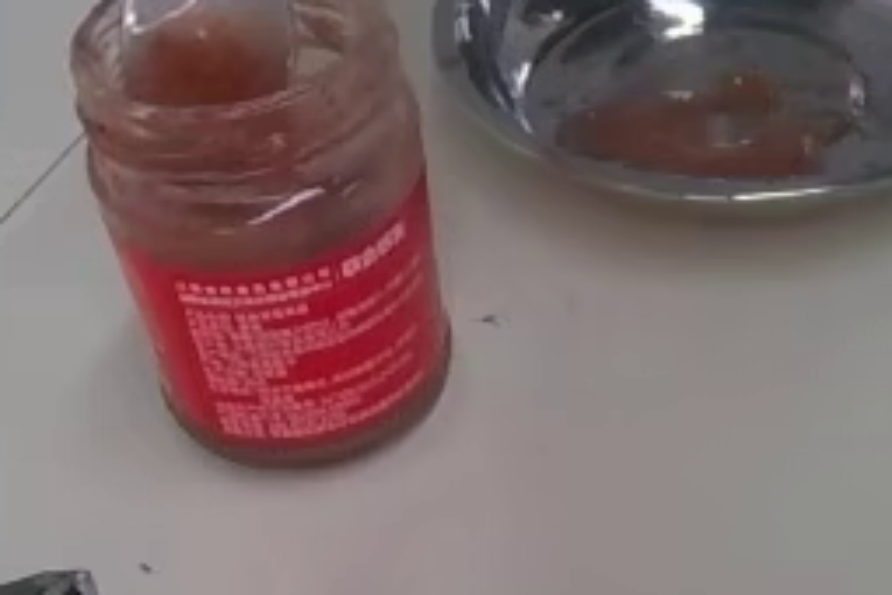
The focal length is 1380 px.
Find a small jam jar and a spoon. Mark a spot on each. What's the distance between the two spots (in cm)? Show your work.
Small jam jar: at (264, 218), depth ≈ 21.5 cm
Spoon: at (211, 12), depth ≈ 21.3 cm
Gap in the image plane ≈ 3.3 cm
Depth gap = 21.5 − 21.3 = 0.2 cm
Total distance = √(gap in the image plane² + depth gap²) = √(3.3² + 0.2²) = 3.3 cm
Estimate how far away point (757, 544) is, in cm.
23.8
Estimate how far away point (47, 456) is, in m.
0.269
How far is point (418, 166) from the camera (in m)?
0.232
